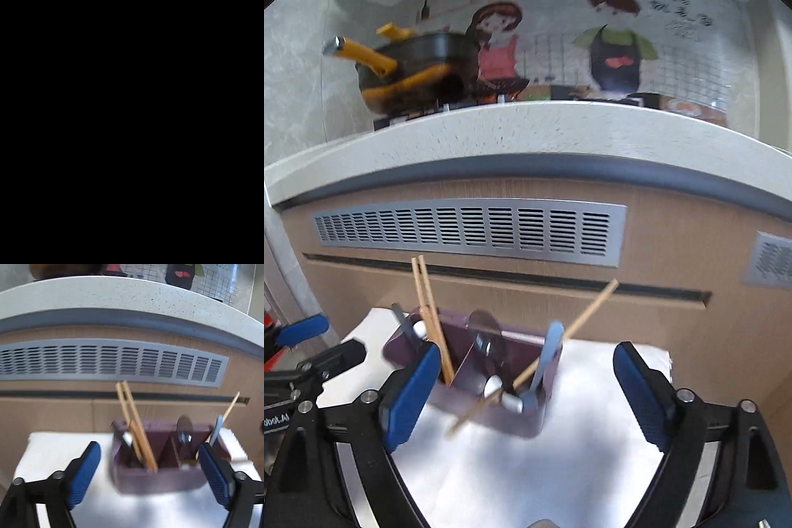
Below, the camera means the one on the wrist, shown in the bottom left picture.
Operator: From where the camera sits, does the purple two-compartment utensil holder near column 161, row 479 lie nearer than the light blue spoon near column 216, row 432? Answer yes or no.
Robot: yes
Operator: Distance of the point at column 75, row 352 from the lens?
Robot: 25.6 cm
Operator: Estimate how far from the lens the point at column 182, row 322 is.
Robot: 24.4 cm
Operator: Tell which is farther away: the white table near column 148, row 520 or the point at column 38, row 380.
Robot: the point at column 38, row 380
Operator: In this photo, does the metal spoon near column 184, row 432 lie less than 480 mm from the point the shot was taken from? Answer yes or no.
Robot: yes
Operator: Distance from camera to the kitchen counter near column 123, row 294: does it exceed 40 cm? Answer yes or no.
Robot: no
